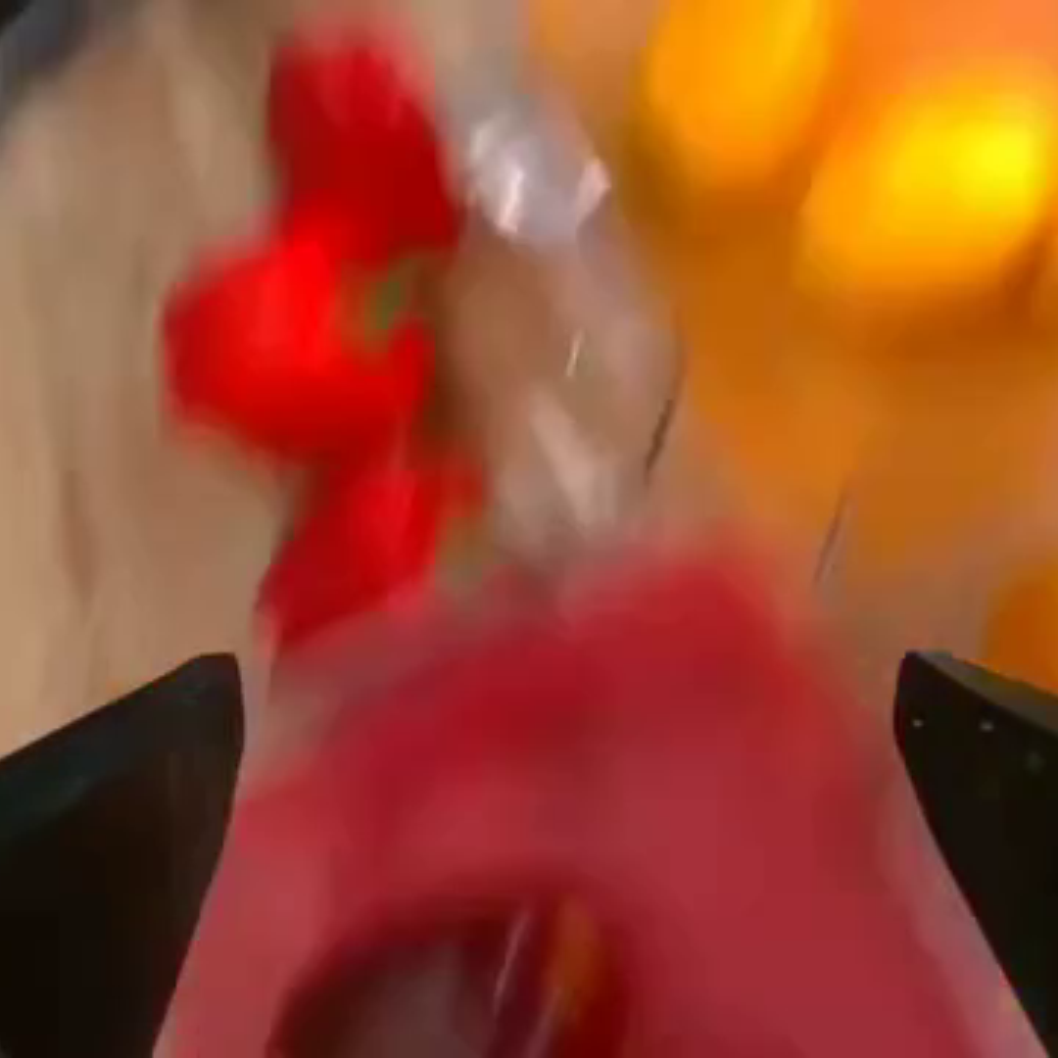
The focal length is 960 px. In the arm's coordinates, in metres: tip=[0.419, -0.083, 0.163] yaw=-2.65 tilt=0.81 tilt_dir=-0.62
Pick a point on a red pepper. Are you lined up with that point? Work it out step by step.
Red pepper: at (348, 116)
Spot straight below the gripper: (811, 797)
Gap right in the image: about -0.103 m
Gap up in the image: about 0.196 m
Image right, in the arm's axes = (cos(yaw), sin(yaw)) = (cos(-2.65), sin(-2.65)) = (-0.882, -0.472)
Image up, in the arm's axes = (-sin(yaw), cos(yaw)) = (0.472, -0.882)
Move = gap right * image right + gap up * image up = -0.103 * (-0.882, -0.472) + 0.196 * (0.472, -0.882) = (0.183, -0.124) m
Target = tip + move = (0.419, -0.083) + (0.183, -0.124) = (0.602, -0.207) m
Distance to move = sqrt(0.183^2 + (-0.124)^2) = 0.221 m
Lined up (within 0.02 m)? 0.221 >= 0.02, so no
